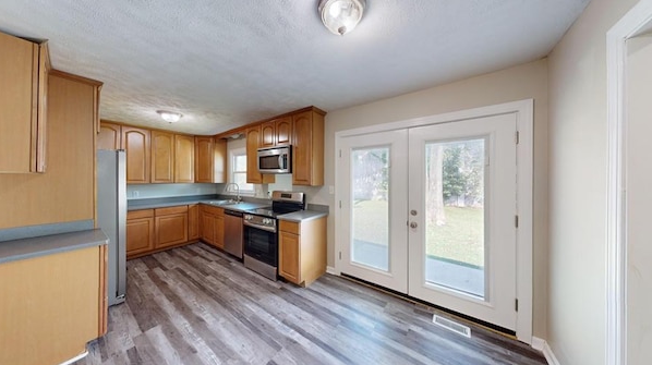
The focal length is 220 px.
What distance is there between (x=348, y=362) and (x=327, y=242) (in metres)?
1.57

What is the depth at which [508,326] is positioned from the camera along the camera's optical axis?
1932mm

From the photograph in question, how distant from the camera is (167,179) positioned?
13.4 ft

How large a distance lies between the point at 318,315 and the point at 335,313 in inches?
6.6

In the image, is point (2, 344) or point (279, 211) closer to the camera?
point (2, 344)

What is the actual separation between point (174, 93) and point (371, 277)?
3.11 meters

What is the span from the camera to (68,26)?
1271 millimetres

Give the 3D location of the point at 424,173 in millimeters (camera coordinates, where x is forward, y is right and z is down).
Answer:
(2292, 1027, -95)

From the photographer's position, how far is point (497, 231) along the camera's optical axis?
195cm

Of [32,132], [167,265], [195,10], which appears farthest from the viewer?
[167,265]

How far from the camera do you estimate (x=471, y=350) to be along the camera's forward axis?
178 cm

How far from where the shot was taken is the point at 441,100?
219 cm

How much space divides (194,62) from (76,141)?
1354 millimetres

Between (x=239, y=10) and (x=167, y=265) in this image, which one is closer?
(x=239, y=10)

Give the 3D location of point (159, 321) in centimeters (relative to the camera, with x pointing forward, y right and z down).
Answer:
(202, -157, 131)

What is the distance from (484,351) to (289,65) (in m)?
2.79

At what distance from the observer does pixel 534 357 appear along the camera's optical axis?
5.64 feet

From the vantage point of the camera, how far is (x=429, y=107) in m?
2.26

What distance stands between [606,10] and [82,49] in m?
3.17

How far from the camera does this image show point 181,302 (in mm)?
2328

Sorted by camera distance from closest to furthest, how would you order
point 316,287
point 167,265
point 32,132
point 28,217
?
point 32,132
point 28,217
point 316,287
point 167,265

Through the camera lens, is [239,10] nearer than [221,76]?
Yes

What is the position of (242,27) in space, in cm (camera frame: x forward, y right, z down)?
(131, -52, -96)
